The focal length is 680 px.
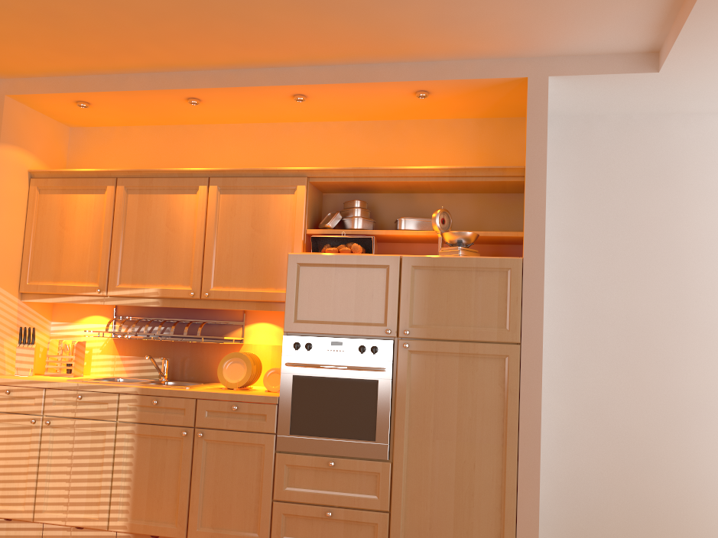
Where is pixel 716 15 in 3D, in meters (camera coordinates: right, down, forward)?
(1.41, -1.00, 2.66)

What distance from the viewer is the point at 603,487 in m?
3.62

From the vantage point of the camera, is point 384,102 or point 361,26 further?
point 384,102

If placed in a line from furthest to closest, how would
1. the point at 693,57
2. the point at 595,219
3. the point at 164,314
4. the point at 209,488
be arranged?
1. the point at 164,314
2. the point at 595,219
3. the point at 209,488
4. the point at 693,57

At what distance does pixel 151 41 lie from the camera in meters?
3.42

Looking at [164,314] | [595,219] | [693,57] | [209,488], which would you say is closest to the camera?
[693,57]

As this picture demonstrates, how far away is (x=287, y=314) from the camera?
349cm

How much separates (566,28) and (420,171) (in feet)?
3.43

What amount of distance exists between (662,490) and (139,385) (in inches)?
112

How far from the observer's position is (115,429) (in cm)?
364

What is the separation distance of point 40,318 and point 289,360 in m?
1.92

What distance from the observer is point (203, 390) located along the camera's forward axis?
3.59 meters

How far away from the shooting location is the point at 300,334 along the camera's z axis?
3487 mm

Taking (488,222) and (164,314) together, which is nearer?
(488,222)

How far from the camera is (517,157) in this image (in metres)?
3.92

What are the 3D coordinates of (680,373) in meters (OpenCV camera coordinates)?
(1.72, 0.56, 3.60)

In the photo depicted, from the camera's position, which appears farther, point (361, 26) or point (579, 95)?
point (579, 95)

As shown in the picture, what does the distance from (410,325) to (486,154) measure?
1.23 metres

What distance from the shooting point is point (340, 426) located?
3.37 m

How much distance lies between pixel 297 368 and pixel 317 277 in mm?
475

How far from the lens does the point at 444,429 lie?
326 centimetres

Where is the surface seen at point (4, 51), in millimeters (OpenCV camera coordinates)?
(-1881, -1156, 3646)

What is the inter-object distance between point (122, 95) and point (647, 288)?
3.15 meters
